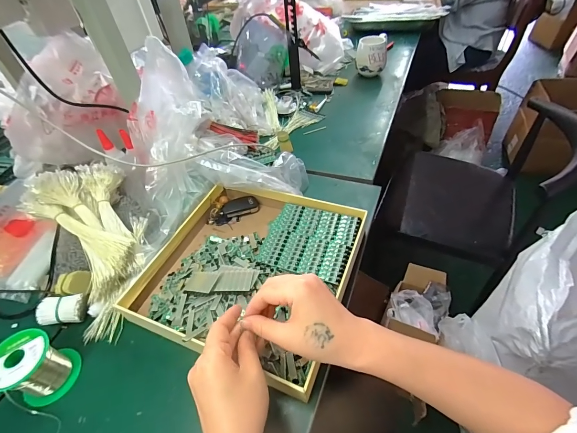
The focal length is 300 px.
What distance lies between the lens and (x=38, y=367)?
1.143 feet

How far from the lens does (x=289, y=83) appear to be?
90.4cm

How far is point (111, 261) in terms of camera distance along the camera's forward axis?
0.439m

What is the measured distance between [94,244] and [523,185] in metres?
1.154

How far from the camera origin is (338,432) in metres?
0.938

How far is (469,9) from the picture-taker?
1.351 m

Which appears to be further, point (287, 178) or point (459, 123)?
point (459, 123)

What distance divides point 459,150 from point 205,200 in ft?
5.054

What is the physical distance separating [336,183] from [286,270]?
0.236 metres

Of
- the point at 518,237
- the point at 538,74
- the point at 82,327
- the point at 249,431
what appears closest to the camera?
the point at 249,431

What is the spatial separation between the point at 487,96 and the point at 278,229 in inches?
62.06

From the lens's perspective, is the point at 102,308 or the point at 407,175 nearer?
the point at 102,308

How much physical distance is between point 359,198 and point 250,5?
772 millimetres

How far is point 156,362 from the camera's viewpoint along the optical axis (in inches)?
15.62

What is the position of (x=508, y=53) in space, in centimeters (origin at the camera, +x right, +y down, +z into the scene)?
(103.9, -76.9, 142.3)

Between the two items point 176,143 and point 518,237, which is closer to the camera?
point 176,143

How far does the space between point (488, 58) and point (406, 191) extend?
0.992m

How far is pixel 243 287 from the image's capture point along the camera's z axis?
1.339ft

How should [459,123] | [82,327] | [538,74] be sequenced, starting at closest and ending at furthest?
[82,327], [459,123], [538,74]

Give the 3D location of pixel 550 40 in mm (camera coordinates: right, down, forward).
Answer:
(1738, -1170, 2006)

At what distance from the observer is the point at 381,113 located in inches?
30.03

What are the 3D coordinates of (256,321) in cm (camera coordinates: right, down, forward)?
(-3.2, 10.7, 30.8)

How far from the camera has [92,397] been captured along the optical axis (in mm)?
377
